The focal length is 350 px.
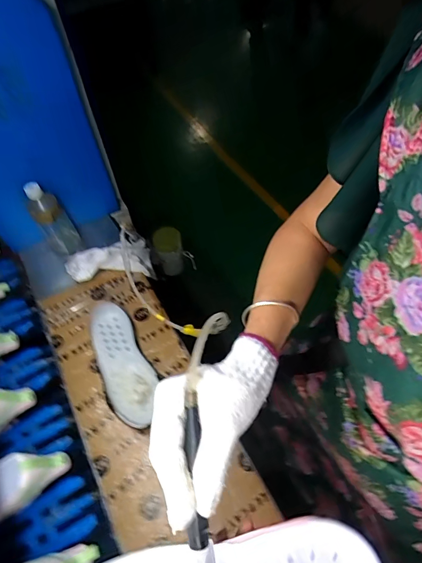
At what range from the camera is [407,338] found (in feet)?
0.788

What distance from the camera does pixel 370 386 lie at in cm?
29.0

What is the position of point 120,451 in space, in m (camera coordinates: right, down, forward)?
(-0.153, 0.285, 0.591)

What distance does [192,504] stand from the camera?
9.83 inches

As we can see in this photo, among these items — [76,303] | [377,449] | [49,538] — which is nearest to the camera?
[377,449]

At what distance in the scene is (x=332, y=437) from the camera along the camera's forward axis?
0.419 meters

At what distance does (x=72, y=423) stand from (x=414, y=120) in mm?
693

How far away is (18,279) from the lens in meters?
0.857

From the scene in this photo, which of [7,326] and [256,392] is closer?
[256,392]

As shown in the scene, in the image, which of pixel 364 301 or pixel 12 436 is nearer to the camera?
pixel 364 301

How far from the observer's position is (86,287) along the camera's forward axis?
0.780 metres

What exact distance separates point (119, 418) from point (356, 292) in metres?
0.495

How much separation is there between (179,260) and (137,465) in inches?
20.02

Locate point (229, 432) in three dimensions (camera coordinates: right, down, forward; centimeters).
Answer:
(1.5, 11.6, 27.0)

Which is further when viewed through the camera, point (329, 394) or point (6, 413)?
point (6, 413)

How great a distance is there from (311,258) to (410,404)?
20.2 cm

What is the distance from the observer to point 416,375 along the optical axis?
242 mm

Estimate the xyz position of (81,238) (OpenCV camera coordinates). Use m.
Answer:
(-0.318, -0.107, 0.866)

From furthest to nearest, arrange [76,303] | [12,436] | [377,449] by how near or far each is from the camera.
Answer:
1. [76,303]
2. [12,436]
3. [377,449]

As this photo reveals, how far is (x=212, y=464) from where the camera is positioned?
0.864ft

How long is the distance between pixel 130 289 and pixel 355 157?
0.588m

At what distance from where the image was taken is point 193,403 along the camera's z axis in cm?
28.4

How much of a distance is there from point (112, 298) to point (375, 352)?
605 mm
